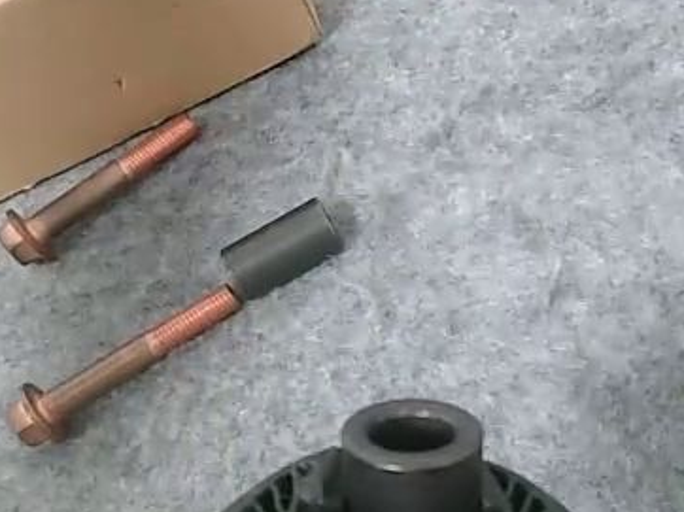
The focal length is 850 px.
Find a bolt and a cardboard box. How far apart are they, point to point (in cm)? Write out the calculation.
Bolt: pixel (25, 237), depth ≈ 27.8 cm
Cardboard box: pixel (25, 27), depth ≈ 25.4 cm
Difference across the image ≈ 6.1 cm
Depth difference = 27.8 - 25.4 = 2.4 cm
Total distance = sqrt(difference across the image^2 + depth difference^2) = sqrt(6.1^2 + 2.4^2) = 6.6 cm
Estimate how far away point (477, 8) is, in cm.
29.9
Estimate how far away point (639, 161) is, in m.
0.261
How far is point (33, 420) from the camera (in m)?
0.248
